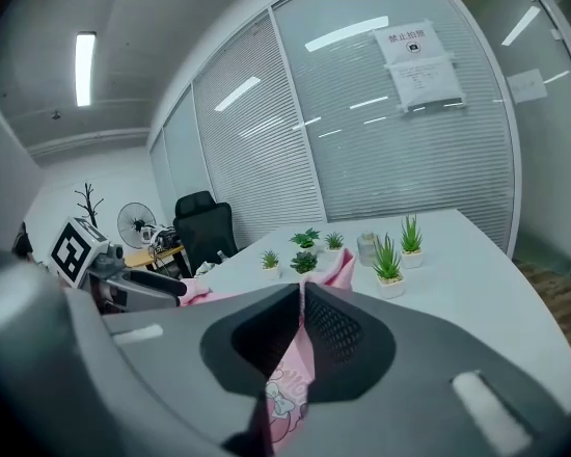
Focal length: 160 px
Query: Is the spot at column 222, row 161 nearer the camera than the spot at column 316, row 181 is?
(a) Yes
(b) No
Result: (b) No
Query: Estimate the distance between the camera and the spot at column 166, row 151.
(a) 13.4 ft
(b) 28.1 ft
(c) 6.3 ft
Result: (c) 6.3 ft
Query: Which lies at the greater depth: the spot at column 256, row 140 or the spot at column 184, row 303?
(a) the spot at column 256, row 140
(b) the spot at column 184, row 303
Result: (a) the spot at column 256, row 140
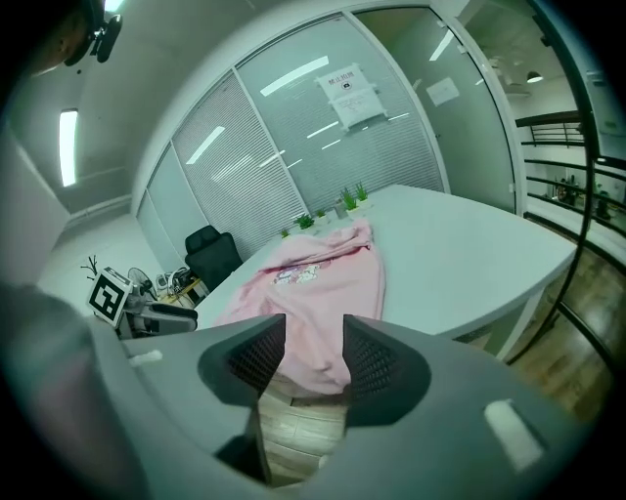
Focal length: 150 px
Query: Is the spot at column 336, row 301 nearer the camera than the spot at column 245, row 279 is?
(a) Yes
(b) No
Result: (a) Yes
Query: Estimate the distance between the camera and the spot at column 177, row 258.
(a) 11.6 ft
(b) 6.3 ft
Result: (b) 6.3 ft
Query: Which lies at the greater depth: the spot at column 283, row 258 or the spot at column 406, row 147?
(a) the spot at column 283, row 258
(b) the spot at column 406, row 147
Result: (b) the spot at column 406, row 147
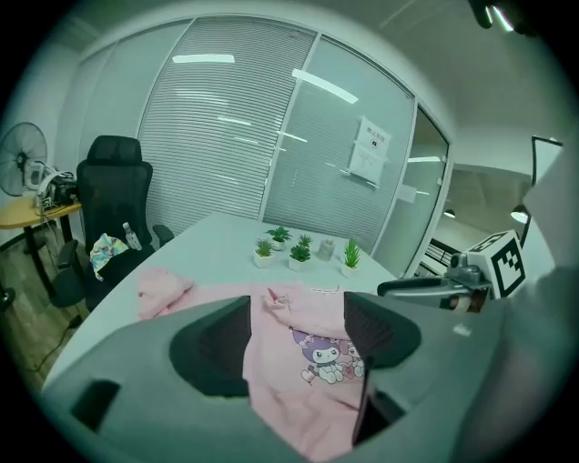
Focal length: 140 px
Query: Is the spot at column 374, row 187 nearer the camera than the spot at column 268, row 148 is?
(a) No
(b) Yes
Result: (a) No
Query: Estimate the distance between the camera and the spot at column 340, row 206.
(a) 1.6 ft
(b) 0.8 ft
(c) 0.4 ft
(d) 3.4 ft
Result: (d) 3.4 ft
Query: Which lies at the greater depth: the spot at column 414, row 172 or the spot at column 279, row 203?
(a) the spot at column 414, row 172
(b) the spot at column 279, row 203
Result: (a) the spot at column 414, row 172
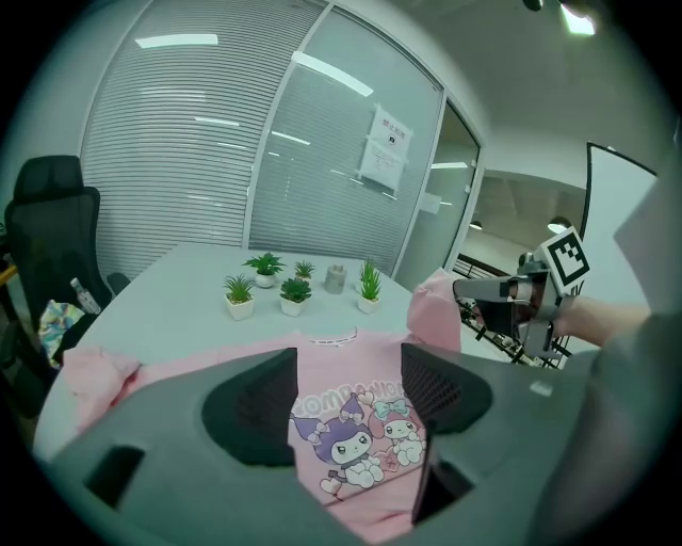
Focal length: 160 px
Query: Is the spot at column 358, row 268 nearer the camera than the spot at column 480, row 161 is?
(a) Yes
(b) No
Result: (a) Yes
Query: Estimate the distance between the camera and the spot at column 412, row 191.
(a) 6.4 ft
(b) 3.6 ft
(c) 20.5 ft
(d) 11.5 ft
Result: (b) 3.6 ft
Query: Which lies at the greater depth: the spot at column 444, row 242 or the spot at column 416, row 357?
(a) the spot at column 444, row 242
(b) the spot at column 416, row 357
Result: (a) the spot at column 444, row 242
